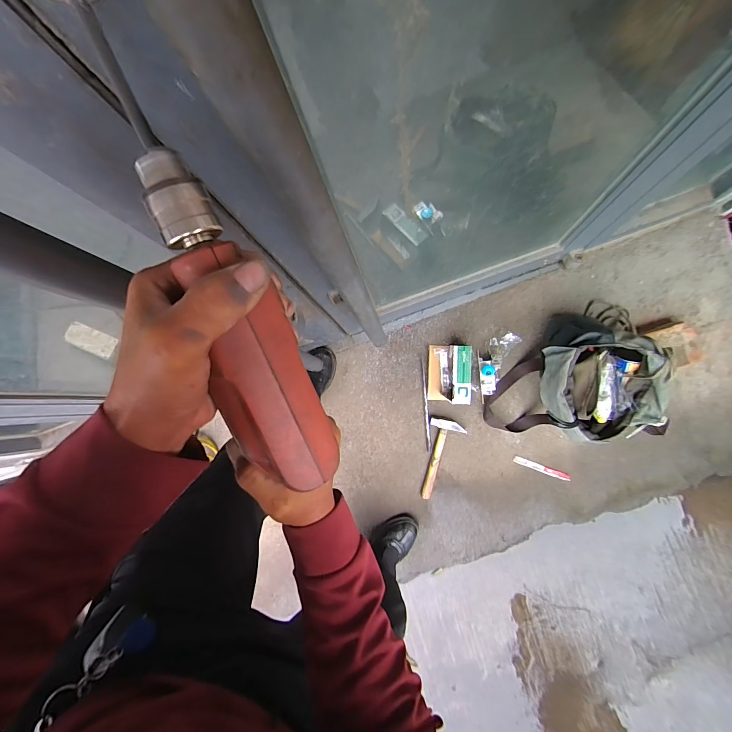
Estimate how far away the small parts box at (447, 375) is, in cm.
100.0
